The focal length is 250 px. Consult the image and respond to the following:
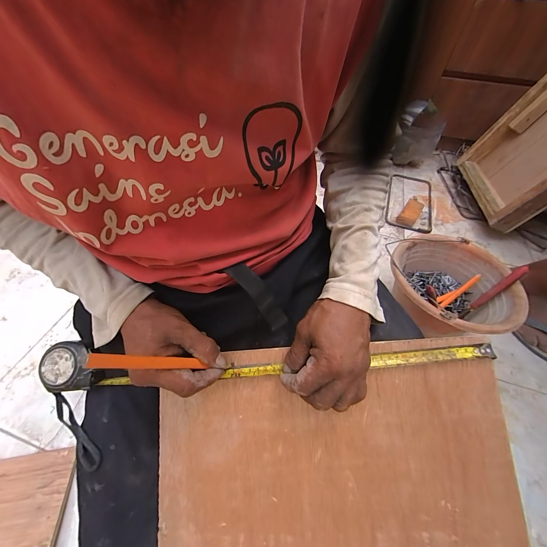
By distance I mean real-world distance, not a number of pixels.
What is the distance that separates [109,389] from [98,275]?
0.144 meters

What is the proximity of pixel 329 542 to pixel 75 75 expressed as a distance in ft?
1.528

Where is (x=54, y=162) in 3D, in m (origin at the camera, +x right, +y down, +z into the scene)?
(-0.146, -0.074, 0.167)

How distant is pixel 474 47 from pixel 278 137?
1.248 m

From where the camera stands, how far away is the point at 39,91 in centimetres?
14.4

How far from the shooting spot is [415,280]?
24.85 inches

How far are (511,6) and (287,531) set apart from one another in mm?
1539

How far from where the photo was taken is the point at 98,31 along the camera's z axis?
129mm

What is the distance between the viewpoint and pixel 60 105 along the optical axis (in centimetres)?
15.1

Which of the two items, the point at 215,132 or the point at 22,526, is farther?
the point at 22,526

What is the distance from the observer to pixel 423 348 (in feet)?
0.991

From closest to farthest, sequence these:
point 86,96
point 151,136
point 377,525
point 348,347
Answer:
point 86,96
point 151,136
point 348,347
point 377,525

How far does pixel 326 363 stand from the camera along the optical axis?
0.240 meters

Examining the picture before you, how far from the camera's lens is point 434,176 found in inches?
41.61

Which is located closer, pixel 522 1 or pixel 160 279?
pixel 160 279

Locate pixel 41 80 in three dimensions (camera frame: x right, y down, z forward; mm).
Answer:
(-130, -108, 140)

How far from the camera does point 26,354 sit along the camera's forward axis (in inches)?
21.29

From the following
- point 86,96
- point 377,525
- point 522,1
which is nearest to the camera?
point 86,96

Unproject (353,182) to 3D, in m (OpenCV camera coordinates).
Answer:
(0.105, -0.119, 0.327)

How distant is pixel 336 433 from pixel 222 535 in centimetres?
17.1

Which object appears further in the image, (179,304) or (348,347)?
(179,304)

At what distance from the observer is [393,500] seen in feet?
0.917

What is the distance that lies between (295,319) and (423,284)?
1.430 ft
